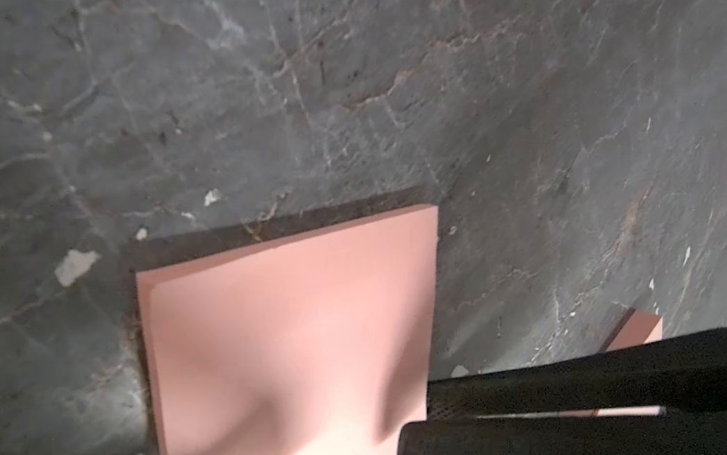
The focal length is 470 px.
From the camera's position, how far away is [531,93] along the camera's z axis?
153mm

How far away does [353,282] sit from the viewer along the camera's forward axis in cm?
10.0

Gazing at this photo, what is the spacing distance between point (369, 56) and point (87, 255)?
6.8 centimetres

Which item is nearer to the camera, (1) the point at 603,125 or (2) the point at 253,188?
(2) the point at 253,188

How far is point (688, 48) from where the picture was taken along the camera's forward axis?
238mm

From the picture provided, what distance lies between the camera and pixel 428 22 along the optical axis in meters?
0.115

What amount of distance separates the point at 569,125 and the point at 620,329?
12.2 cm

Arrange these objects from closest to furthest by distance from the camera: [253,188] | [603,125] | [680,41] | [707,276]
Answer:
[253,188]
[603,125]
[680,41]
[707,276]

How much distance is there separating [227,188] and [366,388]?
56mm

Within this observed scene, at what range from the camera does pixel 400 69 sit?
0.362 feet

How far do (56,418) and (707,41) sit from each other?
29.2 cm

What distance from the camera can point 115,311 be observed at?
0.068 metres

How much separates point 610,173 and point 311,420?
0.519 feet

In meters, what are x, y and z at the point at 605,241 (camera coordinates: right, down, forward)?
(0.093, 0.007, 0.215)

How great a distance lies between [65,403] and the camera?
0.064m

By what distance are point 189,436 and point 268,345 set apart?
0.069 ft

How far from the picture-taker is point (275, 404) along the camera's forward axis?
0.292 feet

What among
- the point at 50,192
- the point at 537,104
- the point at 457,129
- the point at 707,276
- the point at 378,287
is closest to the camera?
the point at 50,192

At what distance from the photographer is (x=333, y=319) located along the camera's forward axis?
0.097 metres

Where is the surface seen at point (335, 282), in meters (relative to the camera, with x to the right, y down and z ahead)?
(-0.007, 0.011, 0.096)

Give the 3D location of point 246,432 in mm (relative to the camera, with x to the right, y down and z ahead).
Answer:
(-23, 37, 85)

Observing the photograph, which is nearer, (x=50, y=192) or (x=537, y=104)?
(x=50, y=192)

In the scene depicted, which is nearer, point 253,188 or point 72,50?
point 72,50
